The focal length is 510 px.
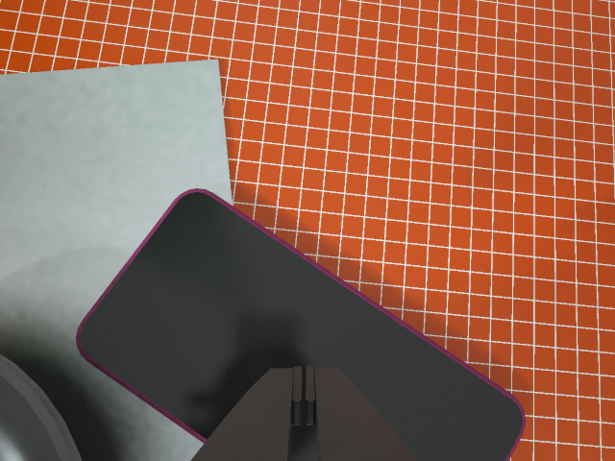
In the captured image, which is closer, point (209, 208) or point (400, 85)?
point (209, 208)

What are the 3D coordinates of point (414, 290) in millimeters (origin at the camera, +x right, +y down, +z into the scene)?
(44, 24, 206)

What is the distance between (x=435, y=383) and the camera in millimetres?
189

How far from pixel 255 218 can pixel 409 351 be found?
80 millimetres

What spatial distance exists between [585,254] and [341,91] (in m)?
0.12

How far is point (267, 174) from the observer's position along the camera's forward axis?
0.21m

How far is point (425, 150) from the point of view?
0.717 feet

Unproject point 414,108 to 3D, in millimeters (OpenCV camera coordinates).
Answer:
(47, -54, 222)

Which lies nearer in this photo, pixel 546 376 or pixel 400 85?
pixel 546 376

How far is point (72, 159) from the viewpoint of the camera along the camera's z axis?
0.20m

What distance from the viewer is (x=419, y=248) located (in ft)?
0.69

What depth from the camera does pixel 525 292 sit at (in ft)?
0.69

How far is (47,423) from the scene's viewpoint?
14.5cm

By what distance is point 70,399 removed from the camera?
0.19 m

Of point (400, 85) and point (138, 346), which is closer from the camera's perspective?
point (138, 346)

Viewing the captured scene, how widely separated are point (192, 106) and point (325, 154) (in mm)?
59

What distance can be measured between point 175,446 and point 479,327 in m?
0.13
